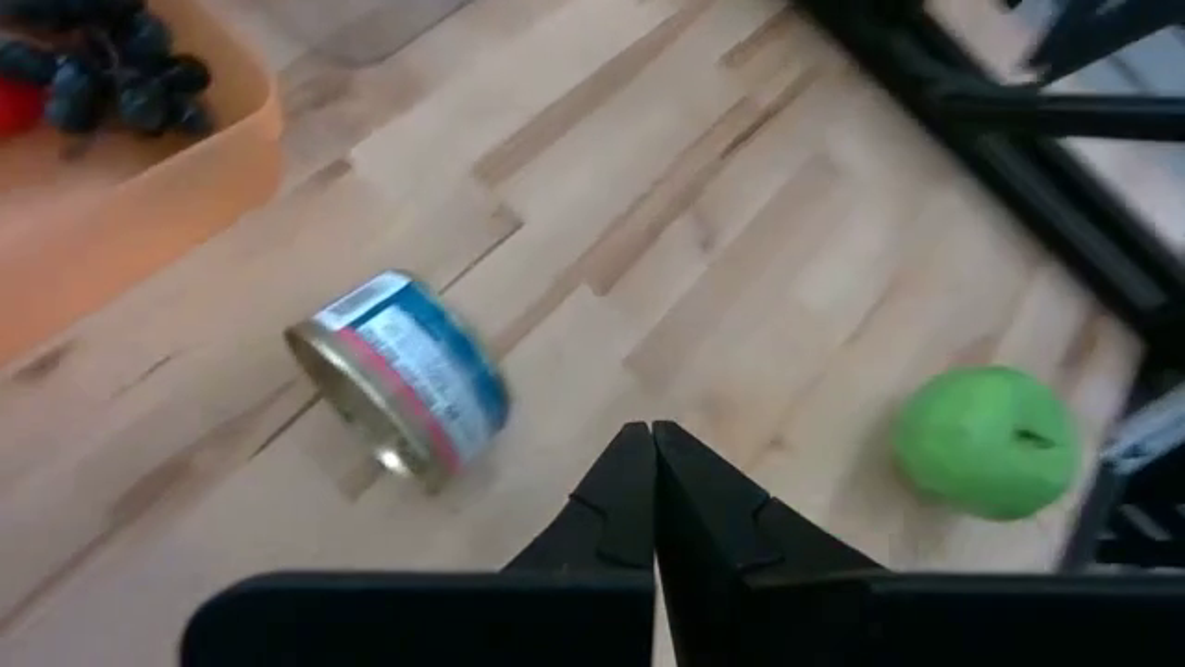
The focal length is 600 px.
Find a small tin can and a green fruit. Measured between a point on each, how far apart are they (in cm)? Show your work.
Small tin can: pixel (397, 362), depth ≈ 20.1 cm
Green fruit: pixel (985, 438), depth ≈ 29.0 cm
Difference across the image ≈ 26.0 cm
Depth difference = 29.0 - 20.1 = 8.9 cm
Distance = sqrt(difference across the image^2 + depth difference^2) = sqrt(26.0^2 + 8.9^2) = 27.5 cm
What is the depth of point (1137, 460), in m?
0.39
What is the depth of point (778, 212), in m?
0.38
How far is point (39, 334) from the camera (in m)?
0.24
